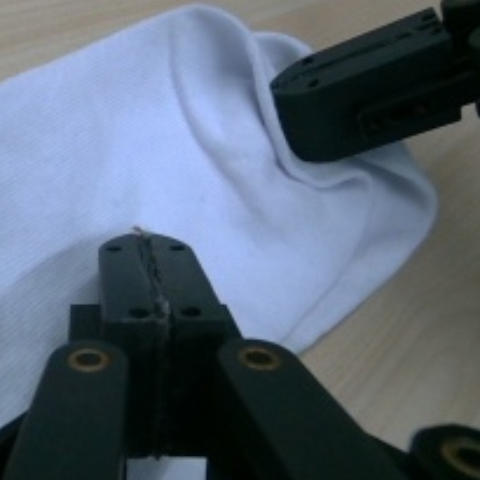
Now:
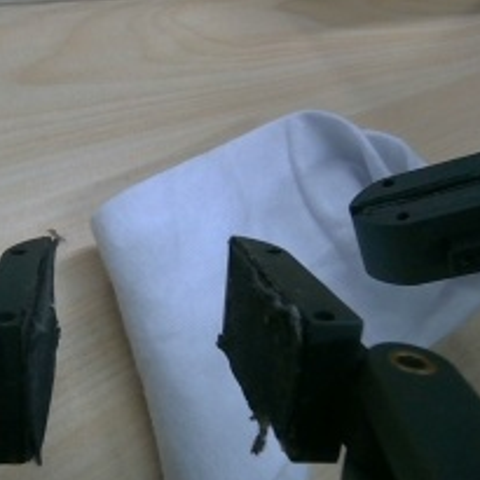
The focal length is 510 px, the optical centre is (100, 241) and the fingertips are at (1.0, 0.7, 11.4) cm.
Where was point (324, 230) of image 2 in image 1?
[216, 164]
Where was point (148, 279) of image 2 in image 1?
out of view
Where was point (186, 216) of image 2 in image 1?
out of view
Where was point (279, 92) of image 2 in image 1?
out of view
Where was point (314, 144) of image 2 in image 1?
[205, 53]
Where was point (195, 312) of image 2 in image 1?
[5, 307]
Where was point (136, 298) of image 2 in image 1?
out of view
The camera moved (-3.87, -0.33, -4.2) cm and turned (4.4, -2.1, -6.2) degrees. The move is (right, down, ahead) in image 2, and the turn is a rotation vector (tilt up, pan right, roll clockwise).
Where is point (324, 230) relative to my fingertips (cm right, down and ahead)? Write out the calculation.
Match in image 1: (216, 164)
Lens distortion: small
Corrected for the turn = (216, 164) rotated by (-4.4, 2.1, 6.2) degrees = (240, 217)
Shift in x = 240 - 324 = -84 px
Pixels from centre = 240 - 100 = 140 px
Depth = (focal length × move right - pixels from centre × move ahead) / shift = (510 × (-3.87) - 140 × (-4.2)) / (-84) = (-1973.7 - (-588)) / (-84) = -1385.7 / (-84) = 16.5 cm
Right of the camera = (x - centre x) × depth / focal length = (324 - 100) × 16.5 / 510 = 7.2 cm
Down from the camera = (y - centre y) × depth / focal length = (230 - 241) × 16.5 / 510 = -0.4 cm
From the fingertips = (right, down, depth) - fingertips = (7.2, -0.4, 16.5) - (1.0, 0.7, 11.4) = (6.2, -1.1, 5.1) cm
Would closing now pinch that exact spot? no
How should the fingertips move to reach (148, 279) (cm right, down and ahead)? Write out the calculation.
Match in image 1: out of view, so can't triangulate
Estimated depth ≈ 12.9 cm
Right of the camera = (x - centre x) × depth / focal length = (148 - 100) × 12.9 / 510 = 1.2 cm
Down from the camera = (y - centre y) × depth / focal length = (279 - 241) × 12.9 / 510 = 1.0 cm
From the fingertips = (right, down, depth) - fingertips = (1.2, 1.0, 12.9) - (1.0, 0.7, 11.4) = (0.2, 0.3, 1.5) cm
Would closing now pinch that exact spot? maybe
